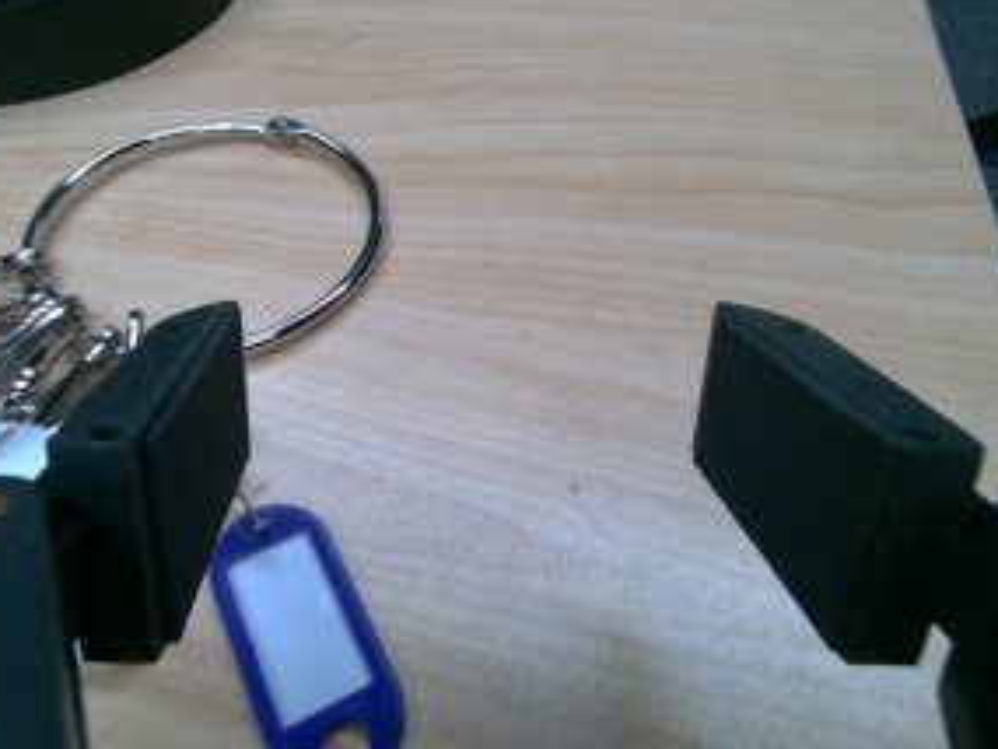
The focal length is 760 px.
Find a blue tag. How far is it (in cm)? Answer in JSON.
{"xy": [306, 624], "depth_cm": 12.2}
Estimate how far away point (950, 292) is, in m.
0.164
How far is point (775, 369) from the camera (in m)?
0.083
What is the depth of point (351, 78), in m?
0.232
